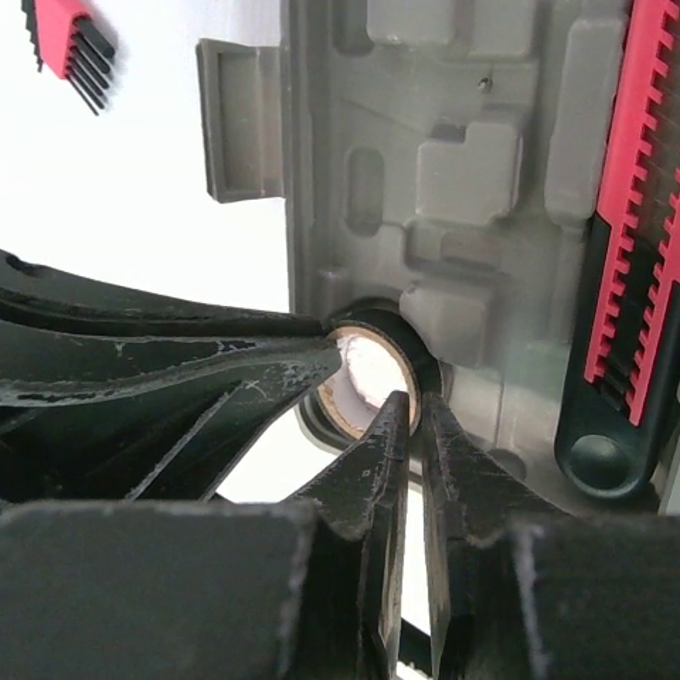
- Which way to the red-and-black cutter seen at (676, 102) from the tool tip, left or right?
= right
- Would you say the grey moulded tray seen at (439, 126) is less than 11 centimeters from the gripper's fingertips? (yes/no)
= Yes
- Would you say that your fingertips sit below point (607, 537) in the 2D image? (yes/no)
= No
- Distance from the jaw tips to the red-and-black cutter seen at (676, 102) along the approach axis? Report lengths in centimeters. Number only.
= 2.7
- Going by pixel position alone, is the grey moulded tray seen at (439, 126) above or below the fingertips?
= Above
